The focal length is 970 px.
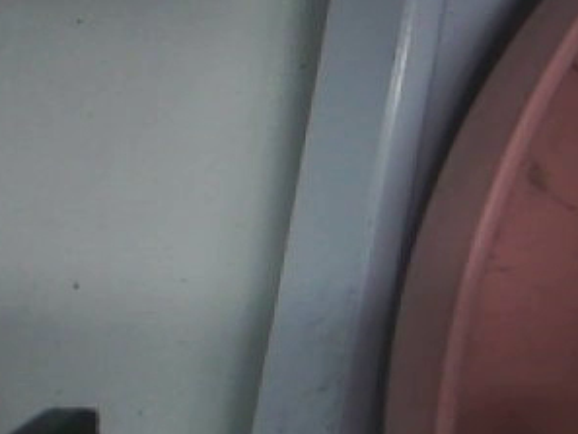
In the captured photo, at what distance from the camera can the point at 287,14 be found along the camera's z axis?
0.212 m

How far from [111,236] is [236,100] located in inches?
1.51

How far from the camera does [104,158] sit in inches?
7.71

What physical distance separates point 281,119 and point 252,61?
14 millimetres

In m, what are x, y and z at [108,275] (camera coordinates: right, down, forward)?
(-0.035, 0.012, 0.198)

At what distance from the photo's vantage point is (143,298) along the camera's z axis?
0.201 meters

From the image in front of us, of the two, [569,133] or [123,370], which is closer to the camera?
[569,133]

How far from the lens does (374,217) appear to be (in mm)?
162

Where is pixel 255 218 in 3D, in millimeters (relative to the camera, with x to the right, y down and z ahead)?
(-7, 0, 211)

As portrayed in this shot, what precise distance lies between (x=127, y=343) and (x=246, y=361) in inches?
1.03

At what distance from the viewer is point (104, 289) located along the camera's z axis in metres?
0.197

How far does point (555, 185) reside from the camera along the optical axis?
0.587ft

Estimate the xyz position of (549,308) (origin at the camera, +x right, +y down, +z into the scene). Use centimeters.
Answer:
(5.0, 1.8, 18.2)

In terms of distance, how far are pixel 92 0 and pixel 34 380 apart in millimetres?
73

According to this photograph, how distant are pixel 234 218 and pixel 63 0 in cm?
5.4

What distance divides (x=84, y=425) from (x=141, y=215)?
8.8cm

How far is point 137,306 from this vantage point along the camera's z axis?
0.658 feet

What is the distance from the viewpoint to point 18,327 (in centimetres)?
19.1

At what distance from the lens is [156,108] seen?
0.656 feet
